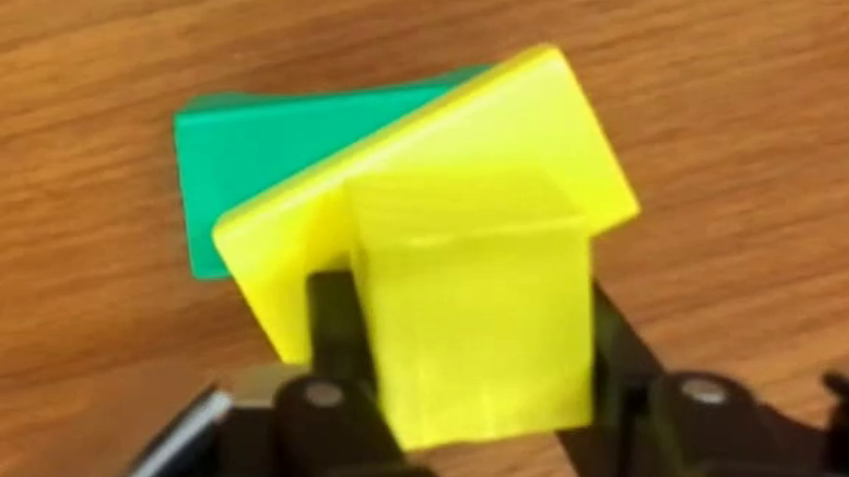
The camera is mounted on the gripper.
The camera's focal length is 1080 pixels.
With the gripper opened to 0.57 inches, will the yellow building block @ (477, 321) fit between the fingers?
a. No
b. Yes
-> a.
Give me the range from the camera to the flatter yellow block @ (505, 128).
a. 6 inches
b. 1 inch
c. 14 inches
d. 3 inches
-> a.
